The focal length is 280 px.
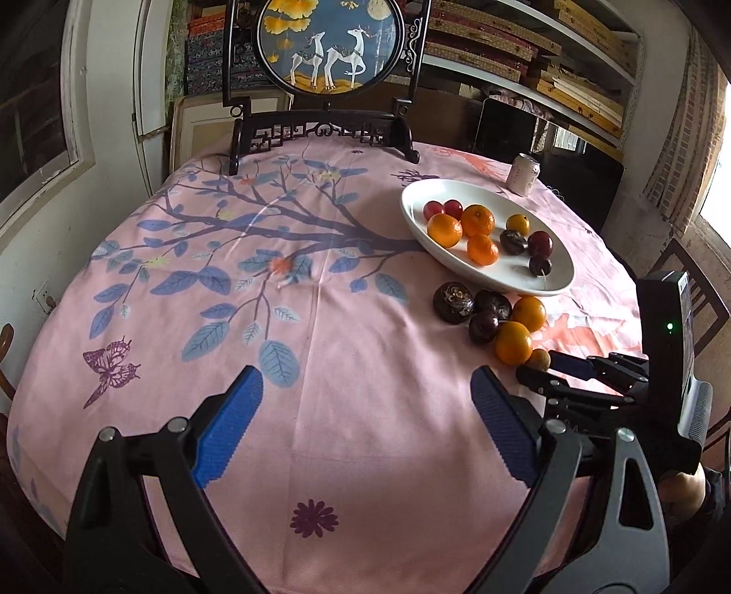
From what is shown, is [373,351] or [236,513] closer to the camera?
[236,513]

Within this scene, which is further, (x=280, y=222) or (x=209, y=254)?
(x=280, y=222)

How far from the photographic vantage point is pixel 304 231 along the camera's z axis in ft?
1.03

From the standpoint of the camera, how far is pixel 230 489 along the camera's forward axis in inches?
4.79

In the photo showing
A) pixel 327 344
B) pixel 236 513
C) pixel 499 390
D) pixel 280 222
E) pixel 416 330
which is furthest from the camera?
pixel 280 222

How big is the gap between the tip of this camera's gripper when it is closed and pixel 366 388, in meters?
0.07

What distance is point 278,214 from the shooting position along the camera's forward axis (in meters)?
0.34

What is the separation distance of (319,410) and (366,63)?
593mm

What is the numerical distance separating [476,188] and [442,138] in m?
0.89

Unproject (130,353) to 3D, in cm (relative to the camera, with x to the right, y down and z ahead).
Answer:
(-19.4, 5.3, 16.8)

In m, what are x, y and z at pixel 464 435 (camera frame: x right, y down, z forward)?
(0.070, 0.102, 0.170)

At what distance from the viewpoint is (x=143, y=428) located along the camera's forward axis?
130mm

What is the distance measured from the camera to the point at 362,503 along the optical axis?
131 mm

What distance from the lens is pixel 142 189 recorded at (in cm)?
101.4

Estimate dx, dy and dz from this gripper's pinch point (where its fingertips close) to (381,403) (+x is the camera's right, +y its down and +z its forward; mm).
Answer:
(11, 44, 53)

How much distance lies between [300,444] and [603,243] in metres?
0.67

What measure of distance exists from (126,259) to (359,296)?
0.904 ft

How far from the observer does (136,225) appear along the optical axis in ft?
0.91

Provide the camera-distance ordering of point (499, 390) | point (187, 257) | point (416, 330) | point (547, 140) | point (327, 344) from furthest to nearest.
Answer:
point (547, 140), point (187, 257), point (416, 330), point (327, 344), point (499, 390)

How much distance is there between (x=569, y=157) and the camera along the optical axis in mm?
1024

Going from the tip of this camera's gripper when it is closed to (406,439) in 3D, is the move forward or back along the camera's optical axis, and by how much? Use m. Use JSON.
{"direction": "forward", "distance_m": 0.035}

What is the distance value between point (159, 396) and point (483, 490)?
23.4 cm

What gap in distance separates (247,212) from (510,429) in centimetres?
36.1

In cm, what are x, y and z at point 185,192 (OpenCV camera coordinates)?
(-28.4, -15.4, 35.9)

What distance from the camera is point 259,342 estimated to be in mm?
203

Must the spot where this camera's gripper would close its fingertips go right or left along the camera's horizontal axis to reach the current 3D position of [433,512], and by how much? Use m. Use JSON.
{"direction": "right", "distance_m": 0.042}

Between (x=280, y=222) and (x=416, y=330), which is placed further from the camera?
(x=280, y=222)
